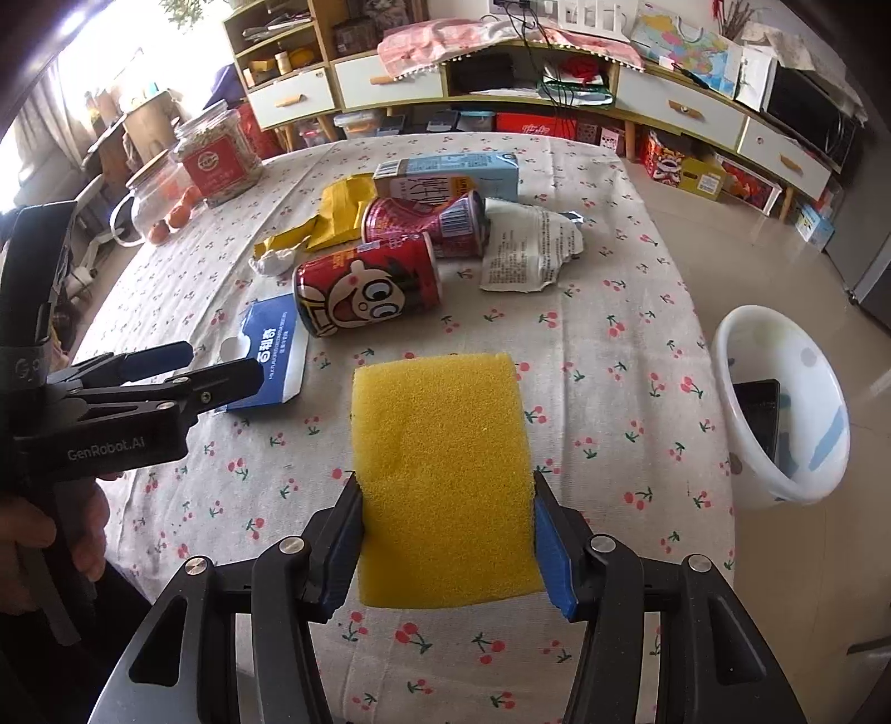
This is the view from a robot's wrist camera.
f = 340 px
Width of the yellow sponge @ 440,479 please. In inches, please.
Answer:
2.2 in, roughly.
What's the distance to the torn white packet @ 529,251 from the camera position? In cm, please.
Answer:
Roughly 21.8 cm.
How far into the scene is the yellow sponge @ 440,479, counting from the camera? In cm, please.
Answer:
Its depth is about 10.5 cm.
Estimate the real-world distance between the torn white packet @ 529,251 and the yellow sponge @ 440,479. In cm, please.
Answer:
17.8 cm or so.
